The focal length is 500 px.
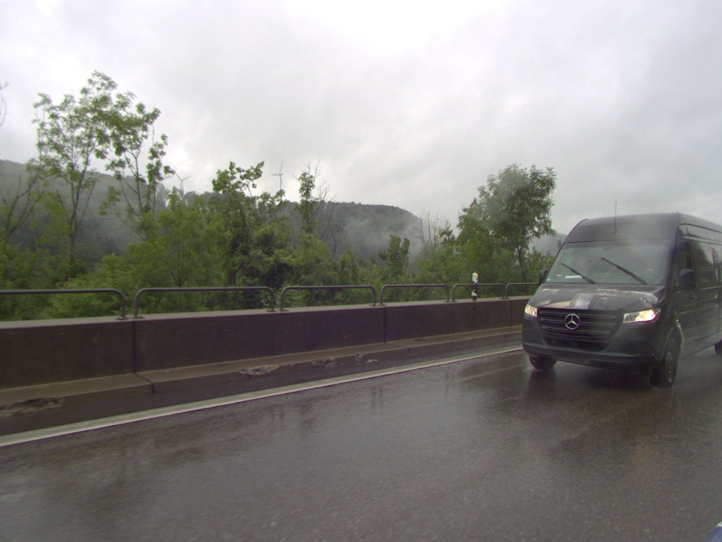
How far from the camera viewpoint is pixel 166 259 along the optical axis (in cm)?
1221

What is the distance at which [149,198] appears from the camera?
19015 mm

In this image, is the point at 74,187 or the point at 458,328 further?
the point at 74,187

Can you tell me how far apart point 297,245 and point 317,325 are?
9693 mm

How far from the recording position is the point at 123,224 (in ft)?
64.4

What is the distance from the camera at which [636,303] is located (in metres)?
7.10

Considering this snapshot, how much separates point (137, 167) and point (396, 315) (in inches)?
558

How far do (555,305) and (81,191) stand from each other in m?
16.7

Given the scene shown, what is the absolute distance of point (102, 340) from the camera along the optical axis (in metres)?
6.30

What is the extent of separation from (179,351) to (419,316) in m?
5.43

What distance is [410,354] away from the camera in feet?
31.3

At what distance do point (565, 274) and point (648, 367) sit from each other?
2.00 m

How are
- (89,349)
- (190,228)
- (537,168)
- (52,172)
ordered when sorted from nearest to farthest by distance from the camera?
(89,349), (190,228), (52,172), (537,168)

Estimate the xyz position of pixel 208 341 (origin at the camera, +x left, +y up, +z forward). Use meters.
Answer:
(2.29, -1.02, 7.38)

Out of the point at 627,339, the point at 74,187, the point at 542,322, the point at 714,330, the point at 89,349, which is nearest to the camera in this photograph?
the point at 89,349

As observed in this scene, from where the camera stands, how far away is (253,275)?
16875mm

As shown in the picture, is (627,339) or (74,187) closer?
(627,339)

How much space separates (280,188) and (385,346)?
14.5m

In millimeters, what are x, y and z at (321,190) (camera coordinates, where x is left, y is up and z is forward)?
(2006, 3855, 24871)

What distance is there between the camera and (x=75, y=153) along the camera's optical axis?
17206 mm

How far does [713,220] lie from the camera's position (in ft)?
31.3

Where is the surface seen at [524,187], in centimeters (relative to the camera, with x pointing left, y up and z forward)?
(-742, 366, 2351)
